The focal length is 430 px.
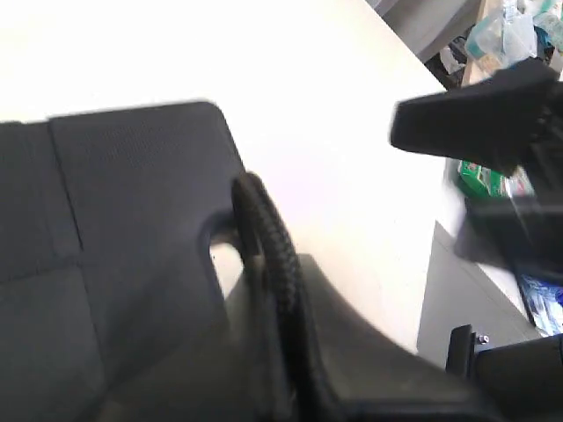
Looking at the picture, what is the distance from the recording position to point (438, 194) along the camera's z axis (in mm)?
628

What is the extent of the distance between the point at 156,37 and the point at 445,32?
234.4cm

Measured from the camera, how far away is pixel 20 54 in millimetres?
337

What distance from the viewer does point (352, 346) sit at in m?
0.073

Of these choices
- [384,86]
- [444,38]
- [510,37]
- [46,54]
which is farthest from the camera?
[444,38]

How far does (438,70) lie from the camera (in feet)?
8.131

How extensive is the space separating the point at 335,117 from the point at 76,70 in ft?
1.038

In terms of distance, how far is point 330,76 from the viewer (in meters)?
0.609

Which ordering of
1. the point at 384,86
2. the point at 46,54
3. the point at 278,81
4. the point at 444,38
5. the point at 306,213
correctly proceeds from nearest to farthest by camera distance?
1. the point at 46,54
2. the point at 306,213
3. the point at 278,81
4. the point at 384,86
5. the point at 444,38

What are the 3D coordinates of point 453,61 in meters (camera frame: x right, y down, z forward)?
(0.972, -0.724, 2.444)

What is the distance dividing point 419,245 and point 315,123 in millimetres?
198

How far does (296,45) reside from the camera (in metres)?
0.593

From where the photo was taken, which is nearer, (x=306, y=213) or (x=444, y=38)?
(x=306, y=213)

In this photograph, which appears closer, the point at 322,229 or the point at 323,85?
the point at 322,229

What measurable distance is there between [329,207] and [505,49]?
820mm

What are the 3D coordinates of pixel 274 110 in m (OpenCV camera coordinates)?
(-0.006, -0.093, 0.497)

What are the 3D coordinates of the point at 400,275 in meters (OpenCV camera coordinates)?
(0.135, 0.094, 0.487)

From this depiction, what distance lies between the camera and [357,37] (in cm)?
72.2

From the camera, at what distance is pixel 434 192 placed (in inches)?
24.55

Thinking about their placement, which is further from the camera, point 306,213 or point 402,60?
point 402,60

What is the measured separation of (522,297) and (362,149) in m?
0.517

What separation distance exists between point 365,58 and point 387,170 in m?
0.225

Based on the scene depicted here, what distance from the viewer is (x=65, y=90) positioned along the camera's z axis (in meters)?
0.346
